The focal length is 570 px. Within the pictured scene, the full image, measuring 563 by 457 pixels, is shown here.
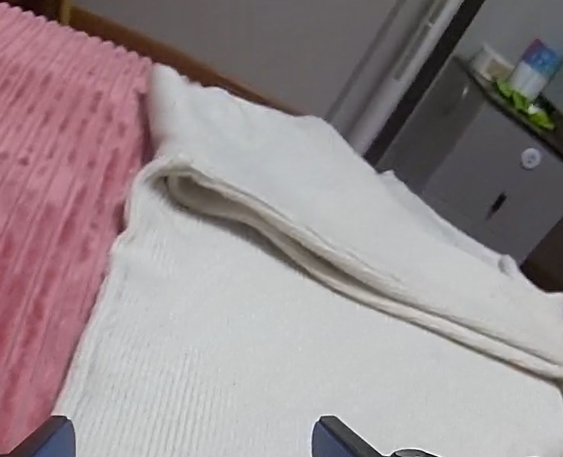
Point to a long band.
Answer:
(351, 243)

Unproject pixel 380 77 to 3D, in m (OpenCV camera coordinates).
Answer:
(0.307, -0.456, 1.701)

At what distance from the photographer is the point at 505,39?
160.1 centimetres

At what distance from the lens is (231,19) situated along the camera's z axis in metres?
1.731

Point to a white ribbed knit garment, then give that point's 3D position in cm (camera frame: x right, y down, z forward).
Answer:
(266, 335), at (-0.7, 5.6, 30.0)

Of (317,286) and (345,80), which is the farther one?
(345,80)

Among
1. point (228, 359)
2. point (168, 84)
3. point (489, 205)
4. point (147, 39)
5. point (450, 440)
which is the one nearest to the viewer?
point (228, 359)

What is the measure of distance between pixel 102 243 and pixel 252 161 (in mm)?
150

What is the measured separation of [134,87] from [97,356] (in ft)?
0.888

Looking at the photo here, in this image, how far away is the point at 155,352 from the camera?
25.1 centimetres

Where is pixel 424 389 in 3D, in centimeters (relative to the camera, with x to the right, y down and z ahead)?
(8.9, 9.5, 33.7)

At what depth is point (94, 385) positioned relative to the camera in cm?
22.1

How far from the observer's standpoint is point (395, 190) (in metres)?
0.547

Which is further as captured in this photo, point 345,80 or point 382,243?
point 345,80

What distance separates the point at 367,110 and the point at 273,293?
53.63 inches

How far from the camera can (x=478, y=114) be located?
1355mm

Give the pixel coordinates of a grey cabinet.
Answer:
(497, 166)

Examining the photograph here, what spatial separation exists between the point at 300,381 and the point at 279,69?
1.633 meters

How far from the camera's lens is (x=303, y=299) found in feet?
1.120

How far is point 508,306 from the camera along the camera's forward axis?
0.470 meters
